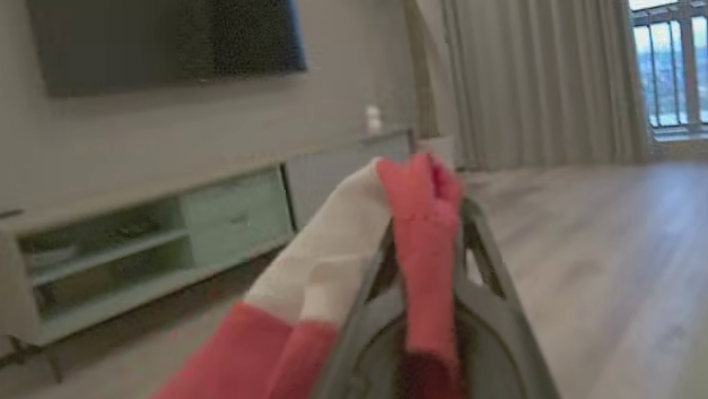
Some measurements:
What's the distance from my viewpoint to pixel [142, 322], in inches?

The camera sees pixel [142, 322] at a depth of 88.9 in.

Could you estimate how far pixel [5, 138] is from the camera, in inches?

The range from the camera to pixel [5, 138] is 80.6 in.

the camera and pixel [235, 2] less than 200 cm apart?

no

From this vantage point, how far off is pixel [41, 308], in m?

Seen from the camera, pixel [41, 308] lies at a depth of 1.972 m.

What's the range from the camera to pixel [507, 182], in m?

Pixel [507, 182] has a depth from the camera of 3.463 m.

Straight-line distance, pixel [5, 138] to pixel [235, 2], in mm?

The distance separating pixel [5, 138] and pixel [235, 2] is roughly 1097 mm.

